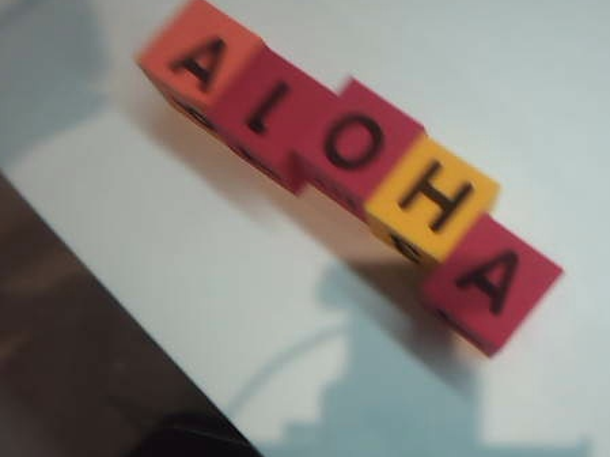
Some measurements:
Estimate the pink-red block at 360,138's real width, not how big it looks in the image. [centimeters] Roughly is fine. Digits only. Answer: 5
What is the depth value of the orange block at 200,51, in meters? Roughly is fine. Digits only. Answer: 0.33
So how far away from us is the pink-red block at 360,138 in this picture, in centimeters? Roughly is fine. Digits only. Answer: 32
